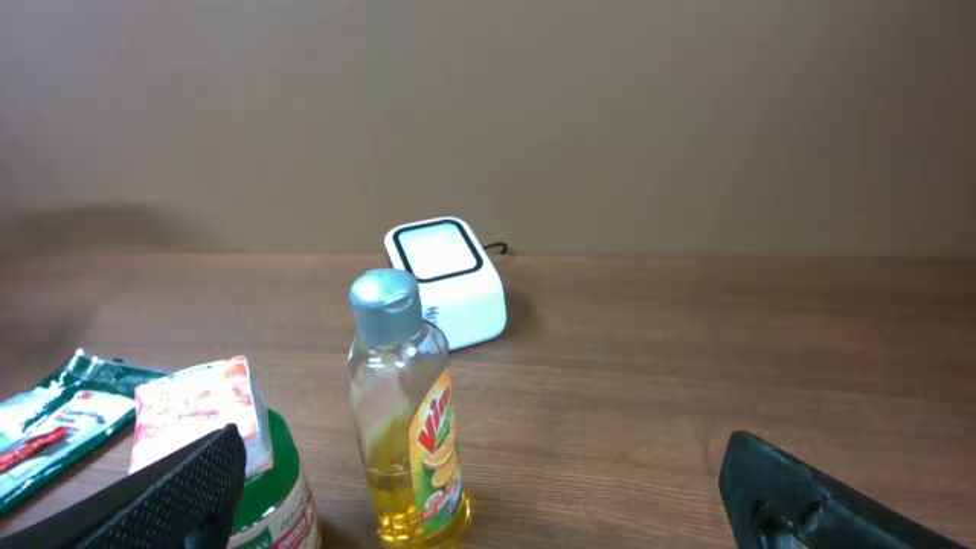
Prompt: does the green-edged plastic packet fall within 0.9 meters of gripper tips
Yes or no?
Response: yes

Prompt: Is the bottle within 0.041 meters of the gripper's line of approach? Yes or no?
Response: no

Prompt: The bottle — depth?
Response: ~0.228 meters

